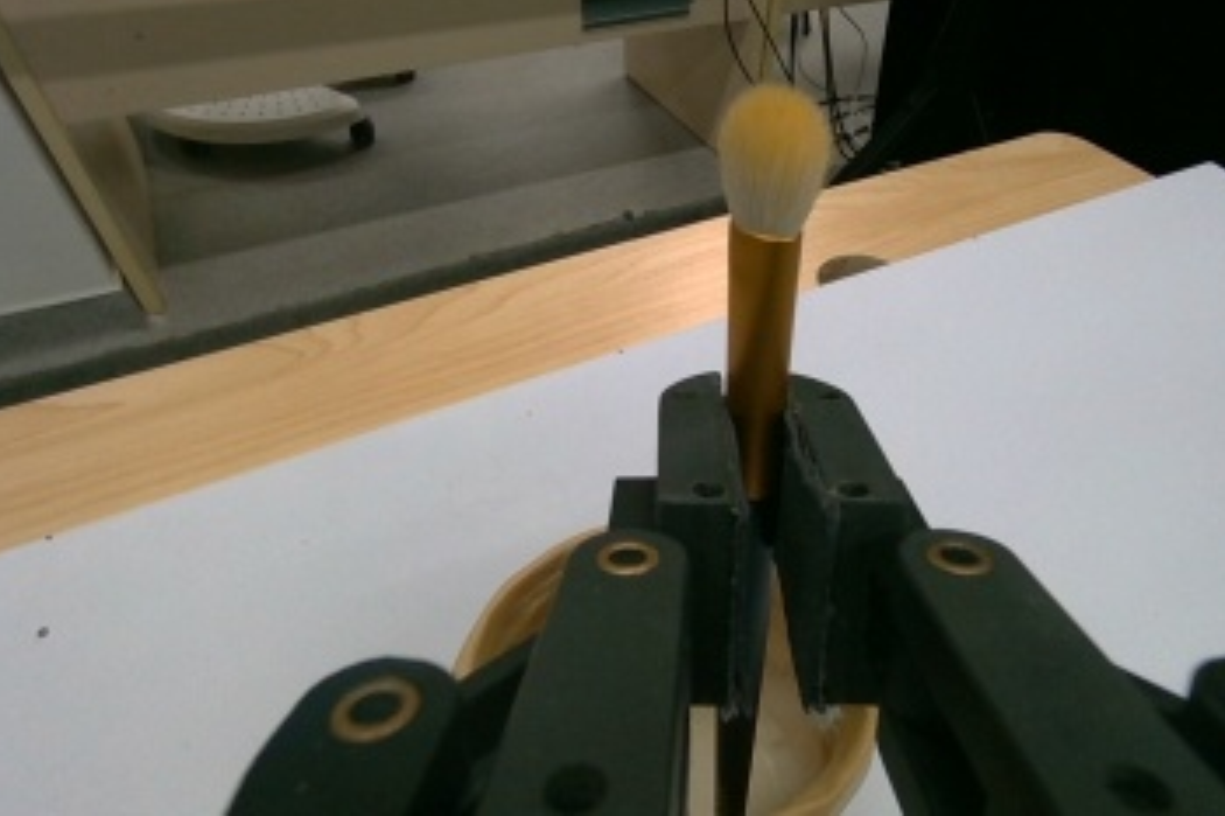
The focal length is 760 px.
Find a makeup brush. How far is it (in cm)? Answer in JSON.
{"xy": [771, 131], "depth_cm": 8.1}
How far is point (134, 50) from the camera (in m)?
1.054
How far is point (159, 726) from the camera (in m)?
0.201
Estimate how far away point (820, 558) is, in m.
0.082
